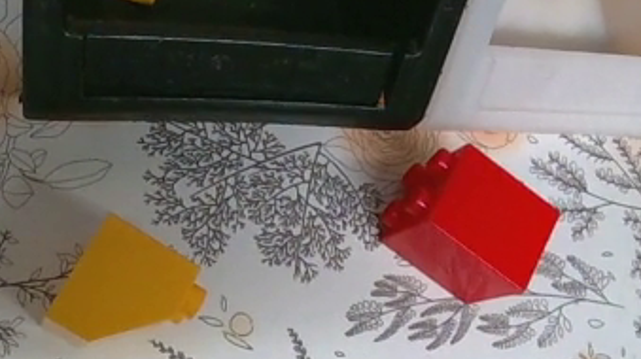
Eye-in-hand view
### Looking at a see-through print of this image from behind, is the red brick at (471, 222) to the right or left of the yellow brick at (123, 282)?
left

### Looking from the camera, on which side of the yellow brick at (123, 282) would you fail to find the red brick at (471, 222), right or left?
left

